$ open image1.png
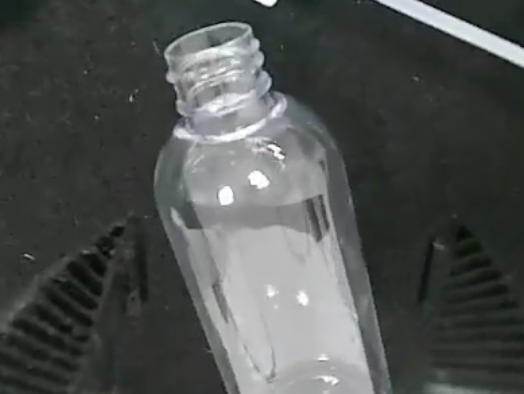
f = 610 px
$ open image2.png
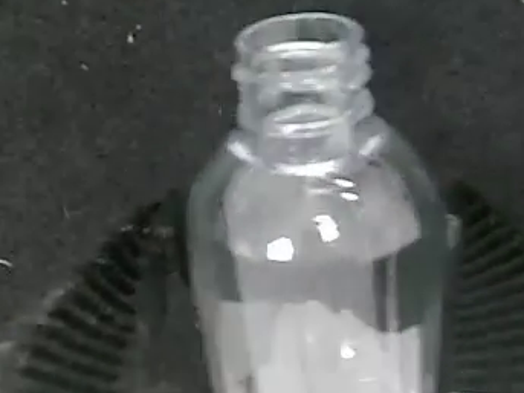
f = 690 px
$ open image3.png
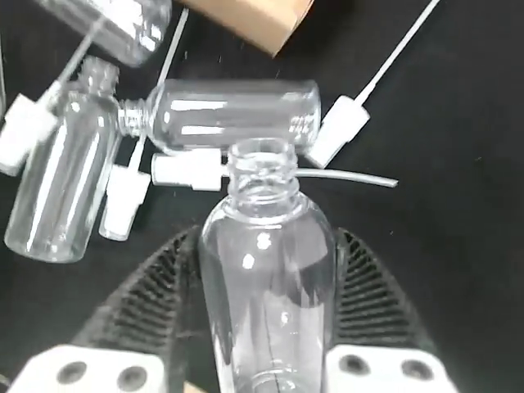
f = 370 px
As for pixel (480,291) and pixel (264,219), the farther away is pixel (480,291).
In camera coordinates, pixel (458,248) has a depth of 26.2 cm.
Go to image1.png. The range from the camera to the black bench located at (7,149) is 15.1 cm.
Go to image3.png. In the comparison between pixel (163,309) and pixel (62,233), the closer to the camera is pixel (163,309).
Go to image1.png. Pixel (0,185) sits 15.6 cm from the camera.
